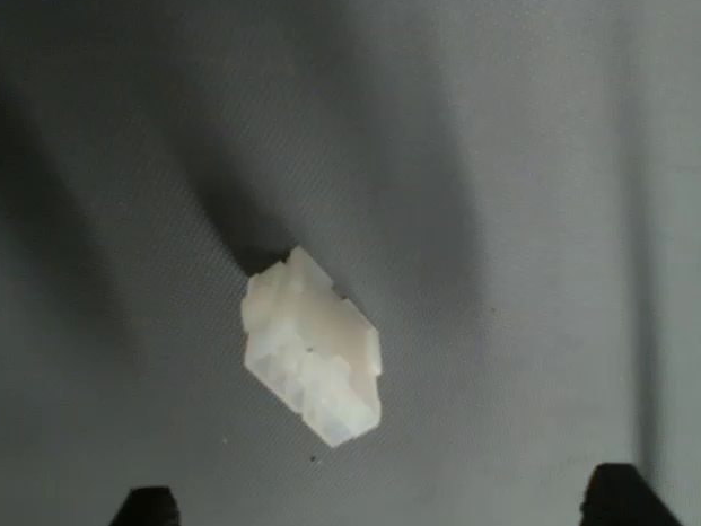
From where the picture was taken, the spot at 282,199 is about 5.5 inches away.
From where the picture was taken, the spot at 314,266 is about 5.8 inches away.
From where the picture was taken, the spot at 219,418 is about 6.7 inches away.
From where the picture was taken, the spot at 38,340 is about 6.2 inches away.
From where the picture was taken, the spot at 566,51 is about 5.0 inches away.
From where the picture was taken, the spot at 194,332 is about 6.2 inches away.
